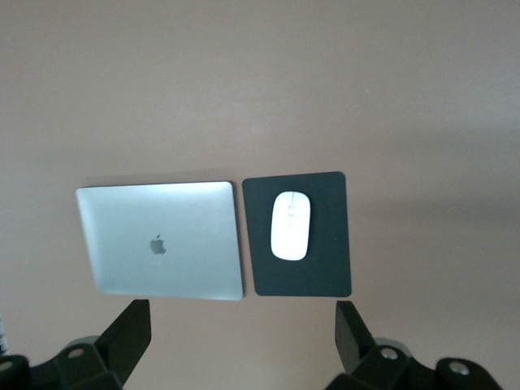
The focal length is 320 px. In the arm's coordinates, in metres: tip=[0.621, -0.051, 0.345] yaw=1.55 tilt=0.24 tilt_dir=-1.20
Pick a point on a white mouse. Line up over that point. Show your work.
White mouse: at (291, 209)
Spot straight below the gripper: (304, 199)
Error right in the image ≈ -0.021 m
Error up in the image ≈ -0.015 m
Image right, in the arm's axes = (cos(yaw), sin(yaw)) = (cos(1.55), sin(1.55)) = (0.021, 1.000)
Image up, in the arm's axes = (-sin(yaw), cos(yaw)) = (-1.000, 0.021)
Move = error right × image right + error up × image up = -0.021 × (0.021, 1.000) + (-0.015) × (-1.000, 0.021) = (0.015, -0.021) m
New position = tip + move = (0.621, -0.051) + (0.015, -0.021) = (0.636, -0.072) m
Distance to move = √(0.015² + (-0.021)²) = 0.026 m
Lined up before the move (within 0.02 m)? 0.026 ≥ 0.02, so no
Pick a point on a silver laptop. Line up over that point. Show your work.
Silver laptop: at (163, 240)
Spot straight below the gripper: (304, 199)
Error right in the image ≈ -0.248 m
Error up in the image ≈ -0.078 m
Image right, in the arm's axes = (cos(yaw), sin(yaw)) = (cos(1.55), sin(1.55)) = (0.021, 1.000)
Image up, in the arm's axes = (-sin(yaw), cos(yaw)) = (-1.000, 0.021)
Move = error right × image right + error up × image up = -0.248 × (0.021, 1.000) + (-0.078) × (-1.000, 0.021) = (0.073, -0.250) m
New position = tip + move = (0.621, -0.051) + (0.073, -0.250) = (0.694, -0.301) m
Distance to move = √(0.073² + (-0.250)²) = 0.260 m
Lined up before the move (within 0.02 m)? 0.260 ≥ 0.02, so no
